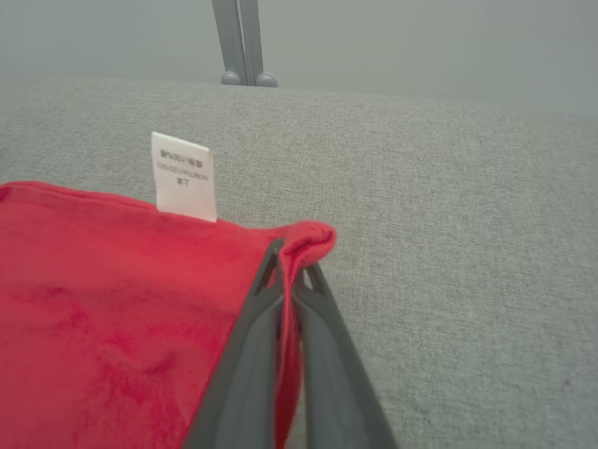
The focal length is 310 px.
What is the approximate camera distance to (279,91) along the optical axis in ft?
0.92

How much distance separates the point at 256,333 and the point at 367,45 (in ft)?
1.83

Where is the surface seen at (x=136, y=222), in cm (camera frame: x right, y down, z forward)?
(-8.5, -0.1, 15.6)

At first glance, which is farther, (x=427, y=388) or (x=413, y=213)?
(x=413, y=213)

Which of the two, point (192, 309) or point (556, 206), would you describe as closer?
point (192, 309)

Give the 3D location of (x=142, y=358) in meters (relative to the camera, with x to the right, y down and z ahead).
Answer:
(-0.063, 0.054, 0.120)

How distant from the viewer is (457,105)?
0.27m

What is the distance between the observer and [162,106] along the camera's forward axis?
256 millimetres

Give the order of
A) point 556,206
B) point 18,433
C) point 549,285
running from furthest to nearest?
point 556,206 → point 549,285 → point 18,433

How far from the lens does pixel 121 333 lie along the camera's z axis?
125 mm

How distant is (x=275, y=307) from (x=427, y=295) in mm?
101

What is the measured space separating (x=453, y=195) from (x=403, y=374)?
11.7 cm

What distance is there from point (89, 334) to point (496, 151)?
274 mm

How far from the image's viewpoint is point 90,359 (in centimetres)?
11.9

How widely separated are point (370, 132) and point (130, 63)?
23.41 inches

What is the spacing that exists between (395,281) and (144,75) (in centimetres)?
67.6

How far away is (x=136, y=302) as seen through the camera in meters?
0.13

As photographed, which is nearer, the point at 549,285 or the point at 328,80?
the point at 549,285

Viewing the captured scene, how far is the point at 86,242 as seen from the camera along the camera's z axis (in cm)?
15.0

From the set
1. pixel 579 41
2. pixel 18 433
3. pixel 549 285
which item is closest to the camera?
pixel 18 433

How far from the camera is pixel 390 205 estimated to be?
0.615 feet

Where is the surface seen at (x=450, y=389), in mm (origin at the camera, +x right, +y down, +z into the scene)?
(61, 66, 127)

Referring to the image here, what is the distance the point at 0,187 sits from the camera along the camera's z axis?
16.9cm
